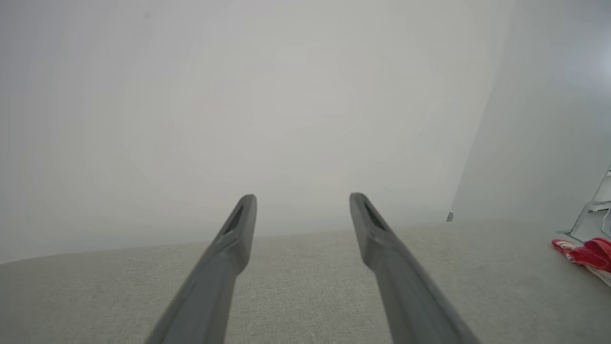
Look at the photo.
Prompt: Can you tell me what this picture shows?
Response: Two grey gripper fingers reach over a speckled greyish surface in front of plain pale walls, with a crumpled red and white item and part of a metal frame at the right edge.

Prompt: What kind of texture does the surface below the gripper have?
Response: Fine, grainy speckles

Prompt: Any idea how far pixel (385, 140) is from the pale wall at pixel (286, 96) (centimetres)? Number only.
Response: 26.3

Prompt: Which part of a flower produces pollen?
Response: The anther, on the stamen

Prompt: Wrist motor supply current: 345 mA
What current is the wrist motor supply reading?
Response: 345 mA

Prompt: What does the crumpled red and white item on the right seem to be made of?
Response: Fabric, by the look of it

